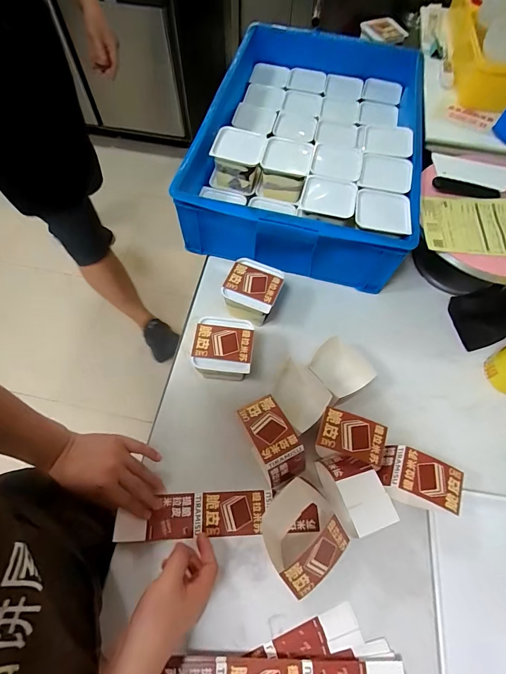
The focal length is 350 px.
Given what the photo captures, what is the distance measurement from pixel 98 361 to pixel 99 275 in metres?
0.416

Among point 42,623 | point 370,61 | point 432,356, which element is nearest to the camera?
point 42,623

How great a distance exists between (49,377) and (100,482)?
1.451 meters

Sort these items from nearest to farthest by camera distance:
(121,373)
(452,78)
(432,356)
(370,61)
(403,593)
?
(403,593), (432,356), (452,78), (370,61), (121,373)

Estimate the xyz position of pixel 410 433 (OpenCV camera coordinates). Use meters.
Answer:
(0.270, 0.166, 0.599)

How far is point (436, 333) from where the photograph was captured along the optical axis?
2.223 feet

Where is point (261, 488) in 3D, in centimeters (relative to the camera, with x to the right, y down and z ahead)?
(1.3, 23.4, 54.1)

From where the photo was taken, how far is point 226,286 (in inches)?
24.21

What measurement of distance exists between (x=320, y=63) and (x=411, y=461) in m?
1.002

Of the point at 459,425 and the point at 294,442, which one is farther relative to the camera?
the point at 459,425

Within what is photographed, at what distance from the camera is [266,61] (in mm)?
911

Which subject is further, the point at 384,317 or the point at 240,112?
the point at 240,112

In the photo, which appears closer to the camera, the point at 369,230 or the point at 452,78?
the point at 369,230

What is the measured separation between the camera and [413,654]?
1.504ft

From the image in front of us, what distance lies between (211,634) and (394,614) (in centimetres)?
24.9

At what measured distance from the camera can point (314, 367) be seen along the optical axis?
2.048 feet

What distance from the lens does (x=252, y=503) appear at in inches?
21.04

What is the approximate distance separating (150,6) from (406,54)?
1379mm

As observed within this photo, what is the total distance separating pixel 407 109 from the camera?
833 millimetres

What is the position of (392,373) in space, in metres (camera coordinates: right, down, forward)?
(0.255, 0.068, 0.642)

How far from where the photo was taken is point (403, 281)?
2.386ft

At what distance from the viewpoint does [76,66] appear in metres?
1.795

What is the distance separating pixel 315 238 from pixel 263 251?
0.386 ft
